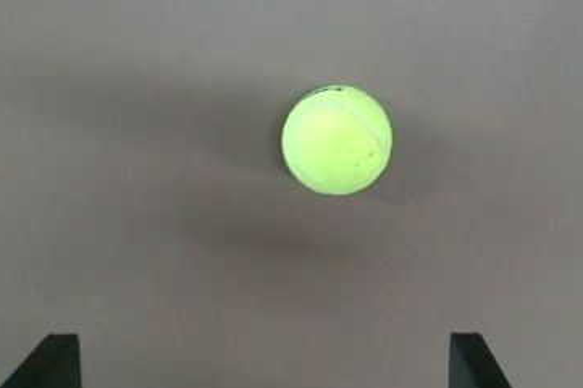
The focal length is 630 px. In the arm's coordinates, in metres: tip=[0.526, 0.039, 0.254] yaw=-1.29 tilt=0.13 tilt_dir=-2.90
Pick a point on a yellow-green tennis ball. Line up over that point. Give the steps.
Yellow-green tennis ball: pixel (336, 141)
Spot straight below the gripper: (290, 138)
Gap right in the picture ≈ 0.027 m
Gap up in the picture ≈ 0.000 m
Picture right, in the arm's axes = (cos(yaw), sin(yaw)) = (cos(-1.29), sin(-1.29)) = (0.277, -0.961)
Picture up, in the arm's axes = (-sin(yaw), cos(yaw)) = (0.961, 0.277)
Move = gap right * picture right + gap up * picture up = 0.027 * (0.277, -0.961) + 0.000 * (0.961, 0.277) = (0.007, -0.026) m
Target = tip + move = (0.526, 0.039) + (0.007, -0.026) = (0.533, 0.013) m
Distance to move = sqrt(0.007^2 + (-0.026)^2) = 0.027 m
Lined up before moving (within 0.02 m)? 0.027 >= 0.02, so no
